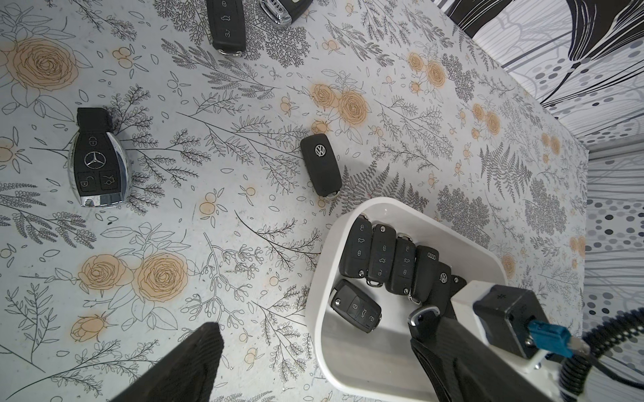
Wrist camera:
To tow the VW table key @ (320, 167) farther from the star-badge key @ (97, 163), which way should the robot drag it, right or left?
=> Right
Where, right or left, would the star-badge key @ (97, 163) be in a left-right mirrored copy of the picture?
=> Right
